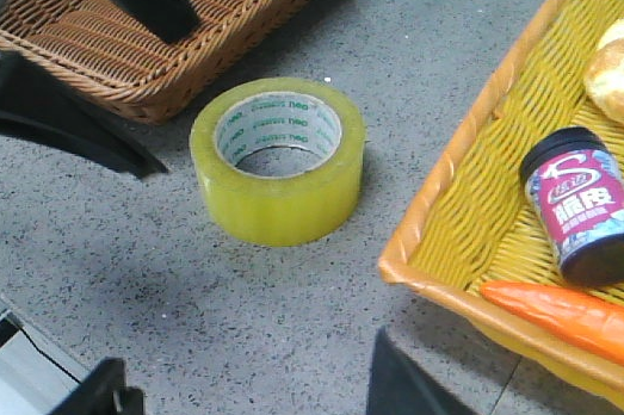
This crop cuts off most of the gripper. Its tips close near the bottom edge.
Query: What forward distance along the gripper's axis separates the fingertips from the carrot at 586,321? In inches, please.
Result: 6.1 inches
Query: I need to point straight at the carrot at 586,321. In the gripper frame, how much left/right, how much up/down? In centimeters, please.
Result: right 16.2 centimeters, then down 6.7 centimeters
